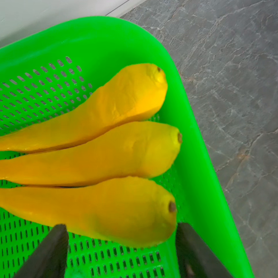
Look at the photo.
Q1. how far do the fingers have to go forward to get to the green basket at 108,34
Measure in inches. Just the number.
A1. 3.2

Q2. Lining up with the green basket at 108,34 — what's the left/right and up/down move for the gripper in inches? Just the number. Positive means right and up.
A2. -0.2, +3.2

